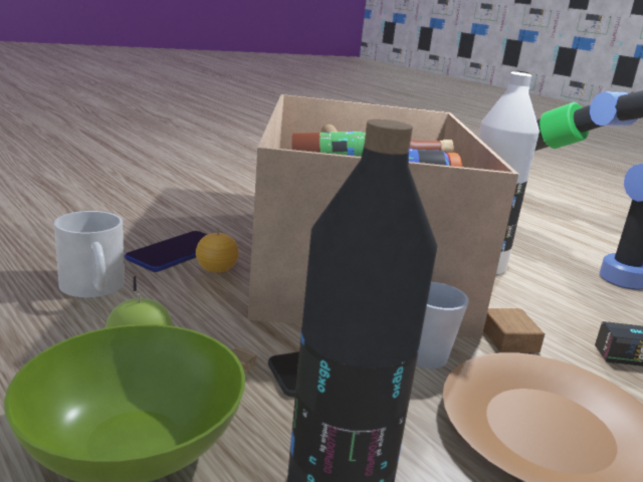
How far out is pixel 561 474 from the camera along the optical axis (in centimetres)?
53.1

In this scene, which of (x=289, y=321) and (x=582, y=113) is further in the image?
(x=582, y=113)

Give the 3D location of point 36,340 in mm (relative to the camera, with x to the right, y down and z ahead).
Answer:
(-311, 109, 666)

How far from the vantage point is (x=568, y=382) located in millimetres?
661

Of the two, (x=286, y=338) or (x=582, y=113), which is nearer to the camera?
(x=286, y=338)

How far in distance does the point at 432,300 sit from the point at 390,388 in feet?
1.018

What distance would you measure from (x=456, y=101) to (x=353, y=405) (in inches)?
102.76

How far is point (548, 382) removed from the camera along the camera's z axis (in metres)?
0.663

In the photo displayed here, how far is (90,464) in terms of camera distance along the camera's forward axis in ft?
1.393

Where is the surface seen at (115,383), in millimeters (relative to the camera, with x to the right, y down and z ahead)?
(-197, 136, 579)

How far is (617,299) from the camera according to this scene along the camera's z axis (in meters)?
0.906

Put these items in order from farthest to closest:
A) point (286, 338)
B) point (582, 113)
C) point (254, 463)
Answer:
point (582, 113) > point (286, 338) > point (254, 463)

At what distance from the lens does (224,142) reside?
1.598 meters

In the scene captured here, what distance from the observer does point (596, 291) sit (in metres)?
0.927

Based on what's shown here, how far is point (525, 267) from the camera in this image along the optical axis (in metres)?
0.992

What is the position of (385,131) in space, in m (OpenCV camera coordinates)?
(0.040, -0.068, 0.368)

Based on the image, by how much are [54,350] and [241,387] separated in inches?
6.92

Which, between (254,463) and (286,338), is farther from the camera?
(286,338)

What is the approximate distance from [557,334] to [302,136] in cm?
44.4

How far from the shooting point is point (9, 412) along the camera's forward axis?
464 mm

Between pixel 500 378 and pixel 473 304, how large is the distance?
109mm

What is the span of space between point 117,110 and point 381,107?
1077 millimetres

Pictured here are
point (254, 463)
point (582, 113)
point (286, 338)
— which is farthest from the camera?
point (582, 113)
